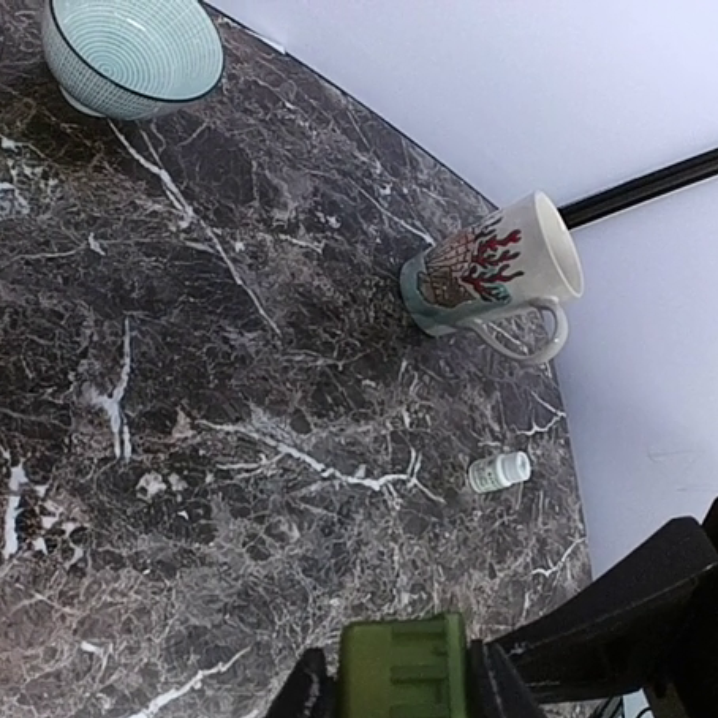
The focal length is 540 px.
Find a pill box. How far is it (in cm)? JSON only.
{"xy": [400, 695], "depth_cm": 8.2}
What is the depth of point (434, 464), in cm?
43.6
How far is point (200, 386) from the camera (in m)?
0.276
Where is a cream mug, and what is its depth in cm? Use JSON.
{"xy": [500, 272], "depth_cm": 40.6}
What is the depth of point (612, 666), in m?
0.131
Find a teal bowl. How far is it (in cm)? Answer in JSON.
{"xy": [133, 51], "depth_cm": 25.9}
